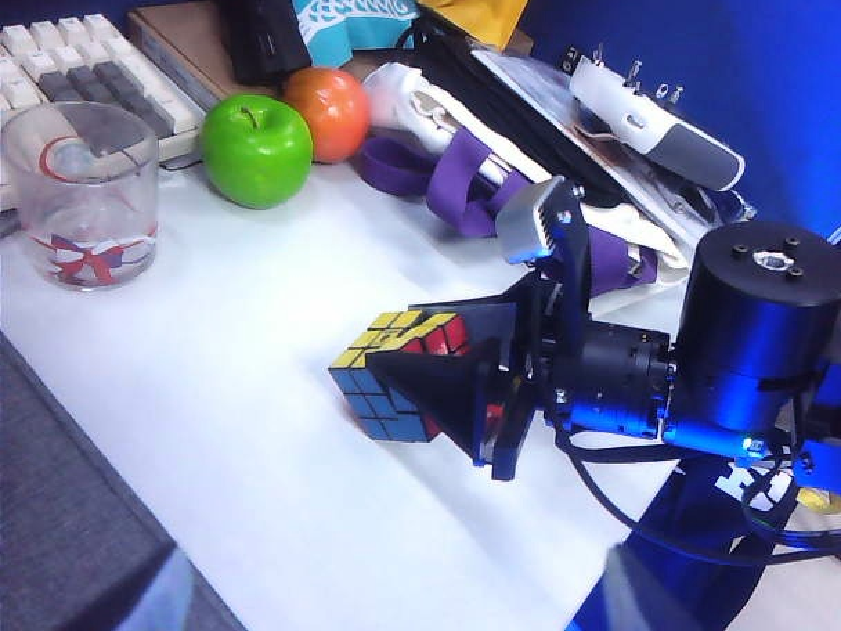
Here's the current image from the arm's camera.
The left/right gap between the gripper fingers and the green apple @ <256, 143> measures 0.134 metres left.
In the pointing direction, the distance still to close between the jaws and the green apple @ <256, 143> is 0.377 metres.
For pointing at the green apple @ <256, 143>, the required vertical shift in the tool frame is down.
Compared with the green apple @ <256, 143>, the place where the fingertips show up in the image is lower.
